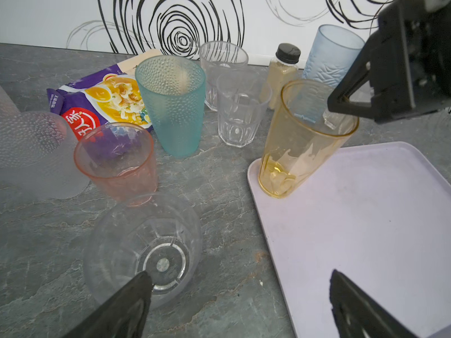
If the arm reached for the image centre instead of the tray at <382, 218>, which way would it need to shift to reach the tray at <382, 218>, right or left? -> right
If the image were mistakenly rotated 180 degrees, which side of centre would the tray at <382, 218> land on, left or right? -> left
